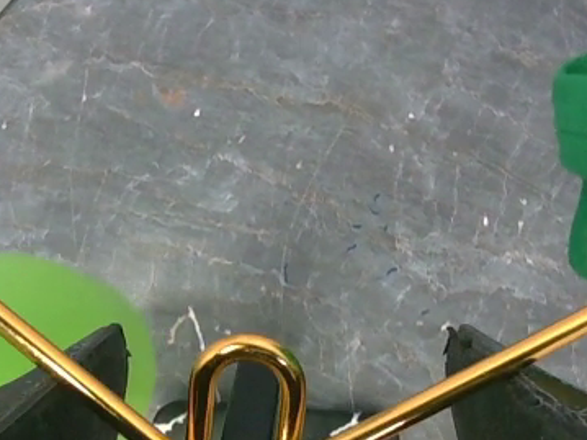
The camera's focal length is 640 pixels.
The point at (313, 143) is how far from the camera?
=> 0.403 metres
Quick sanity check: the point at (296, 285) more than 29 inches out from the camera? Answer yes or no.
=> No
